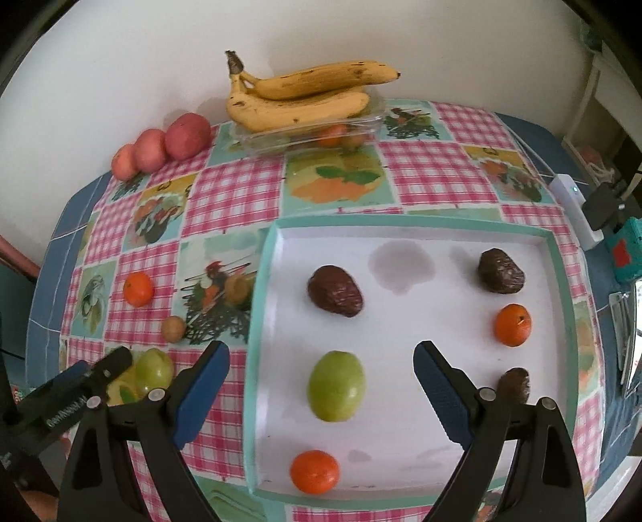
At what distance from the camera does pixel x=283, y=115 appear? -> 22.4 cm.
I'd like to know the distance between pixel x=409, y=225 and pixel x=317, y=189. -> 10.4 cm.
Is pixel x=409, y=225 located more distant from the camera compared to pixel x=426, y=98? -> No.
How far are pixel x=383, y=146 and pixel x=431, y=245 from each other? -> 15.3 cm.
